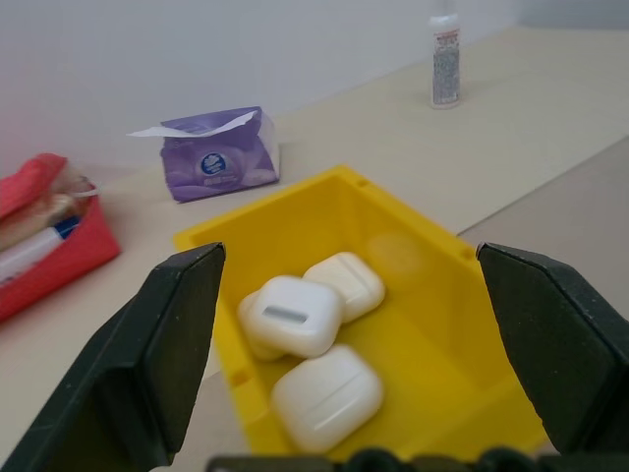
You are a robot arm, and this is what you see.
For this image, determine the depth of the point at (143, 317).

6.5 centimetres

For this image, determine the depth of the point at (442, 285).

19.2 centimetres

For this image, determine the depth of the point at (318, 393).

18.1 centimetres

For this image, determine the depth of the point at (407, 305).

23.2 centimetres

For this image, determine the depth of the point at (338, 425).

17.3 centimetres

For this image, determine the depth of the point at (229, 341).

17.2 centimetres

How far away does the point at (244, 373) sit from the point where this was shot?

15.6 centimetres

